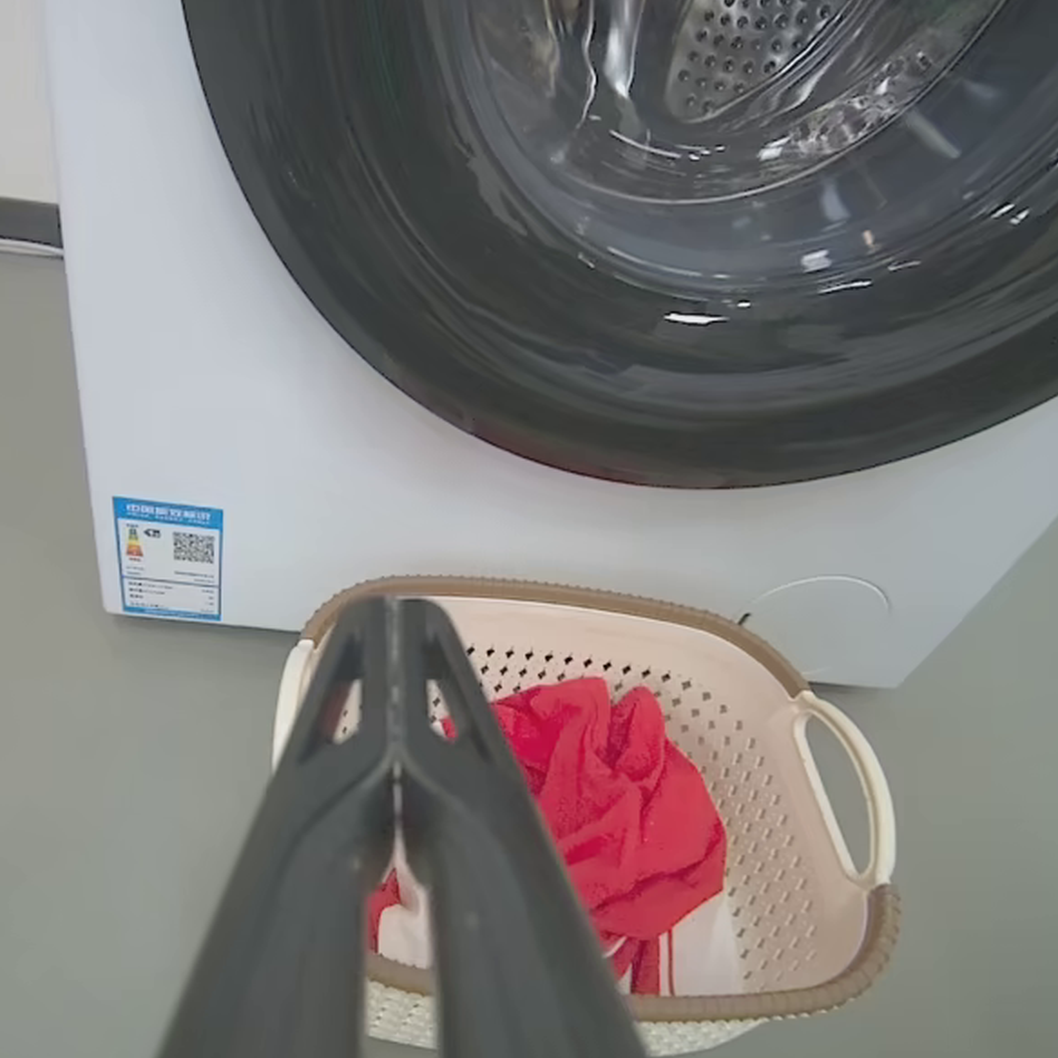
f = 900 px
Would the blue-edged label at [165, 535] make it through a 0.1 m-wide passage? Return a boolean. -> true
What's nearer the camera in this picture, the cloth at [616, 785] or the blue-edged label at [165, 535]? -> the cloth
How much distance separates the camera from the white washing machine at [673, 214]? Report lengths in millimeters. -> 439 mm
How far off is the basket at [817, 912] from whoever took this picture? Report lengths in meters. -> 0.46 m
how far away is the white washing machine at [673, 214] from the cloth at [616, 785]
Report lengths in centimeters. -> 30 cm
